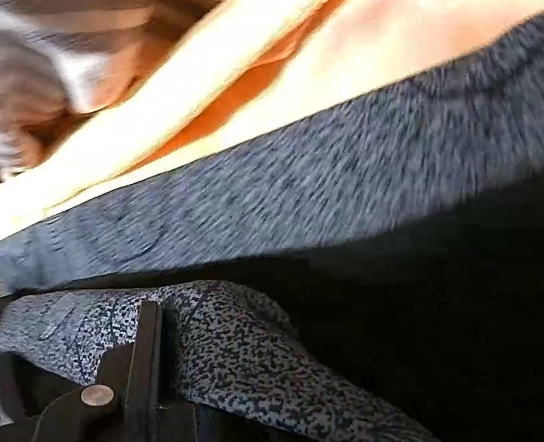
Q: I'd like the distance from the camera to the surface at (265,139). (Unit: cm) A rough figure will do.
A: 13
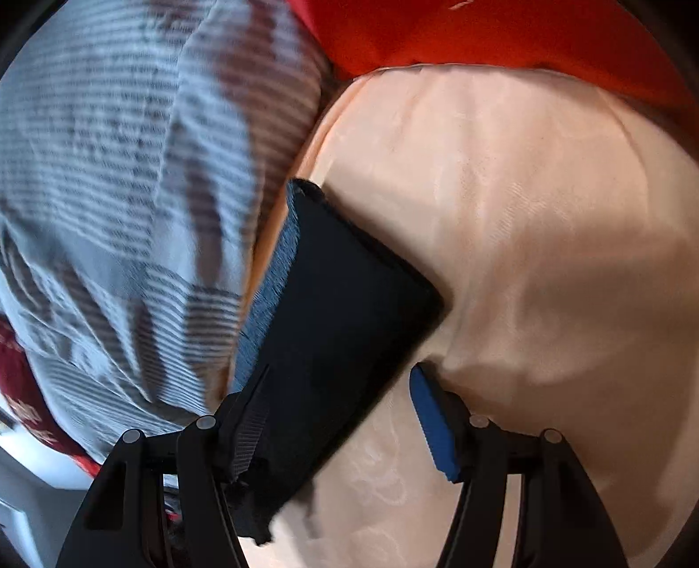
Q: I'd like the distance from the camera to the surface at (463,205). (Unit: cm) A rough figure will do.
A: 11
